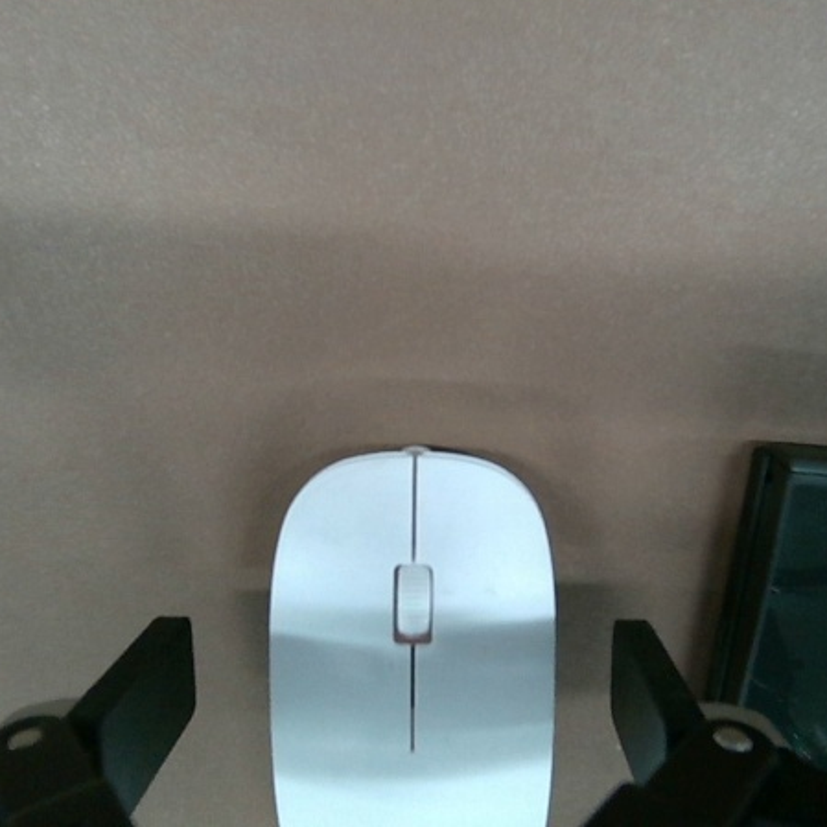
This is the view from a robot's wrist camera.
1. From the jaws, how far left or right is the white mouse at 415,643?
right by 0.004 meters
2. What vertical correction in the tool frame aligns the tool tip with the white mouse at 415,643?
up by 0.018 meters
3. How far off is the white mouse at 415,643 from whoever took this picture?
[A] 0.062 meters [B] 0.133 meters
B
